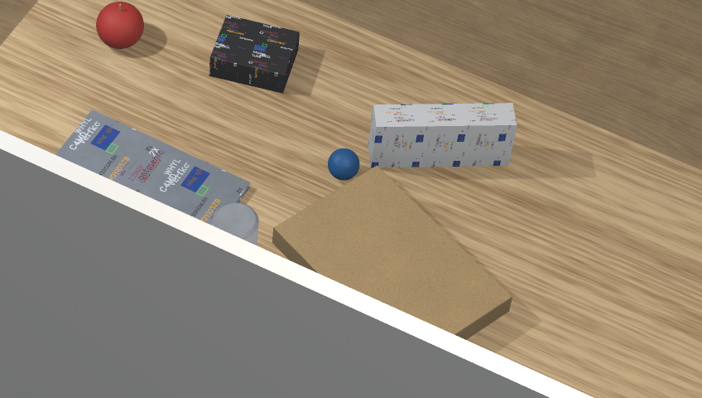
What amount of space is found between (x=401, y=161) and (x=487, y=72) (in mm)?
1216

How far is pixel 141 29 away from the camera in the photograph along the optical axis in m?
2.92

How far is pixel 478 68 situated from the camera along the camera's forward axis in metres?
4.04

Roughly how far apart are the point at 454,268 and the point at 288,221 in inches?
8.16

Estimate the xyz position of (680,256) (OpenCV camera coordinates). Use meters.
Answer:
(0.405, 0.071, 2.801)

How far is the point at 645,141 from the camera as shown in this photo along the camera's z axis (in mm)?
3962

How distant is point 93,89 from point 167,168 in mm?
167

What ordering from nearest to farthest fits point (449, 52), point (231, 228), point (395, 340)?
1. point (395, 340)
2. point (231, 228)
3. point (449, 52)

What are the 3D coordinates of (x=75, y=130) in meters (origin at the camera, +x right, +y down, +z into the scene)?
(-0.342, -0.085, 2.836)

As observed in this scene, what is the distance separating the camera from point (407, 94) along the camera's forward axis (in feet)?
9.61

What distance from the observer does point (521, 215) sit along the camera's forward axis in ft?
9.26

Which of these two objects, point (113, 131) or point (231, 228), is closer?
point (231, 228)

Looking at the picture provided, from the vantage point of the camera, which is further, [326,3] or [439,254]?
[326,3]

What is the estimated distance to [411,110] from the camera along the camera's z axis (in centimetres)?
280.7

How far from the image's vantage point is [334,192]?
109.43 inches

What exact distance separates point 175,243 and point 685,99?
2.01 meters

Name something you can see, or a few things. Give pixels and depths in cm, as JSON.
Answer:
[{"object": "ball", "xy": [343, 164], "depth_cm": 280.4}]

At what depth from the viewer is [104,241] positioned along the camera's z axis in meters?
2.24
